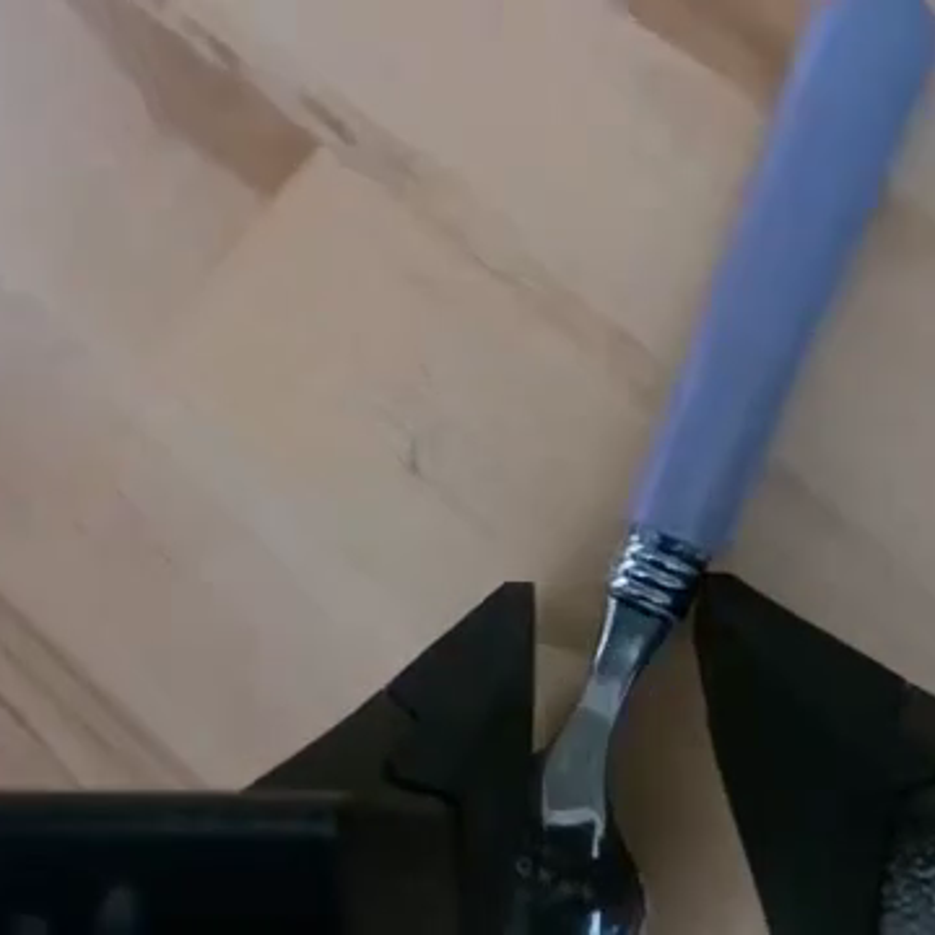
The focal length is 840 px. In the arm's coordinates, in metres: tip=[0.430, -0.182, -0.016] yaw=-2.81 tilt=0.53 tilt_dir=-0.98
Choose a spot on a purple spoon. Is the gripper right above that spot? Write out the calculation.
Purple spoon: pixel (736, 414)
Where the gripper would land: (629, 621)
Gap right in the image ≈ 0.013 m
Gap up in the image ≈ 0.022 m
Image right, in the arm's axes = (cos(yaw), sin(yaw)) = (cos(-2.81), sin(-2.81)) = (-0.946, -0.326)
Image up, in the arm's axes = (-sin(yaw), cos(yaw)) = (0.326, -0.946)
Move = gap right × image right + gap up × image up = 0.013 × (-0.946, -0.326) + 0.022 × (0.326, -0.946) = (-0.005, -0.025) m
Target = tip + move = (0.430, -0.182) + (-0.005, -0.025) = (0.425, -0.207) m
Distance to move = √((-0.005)² + (-0.025)²) = 0.025 m
Lined up (within 0.02 m)? 0.025 ≥ 0.02, so no
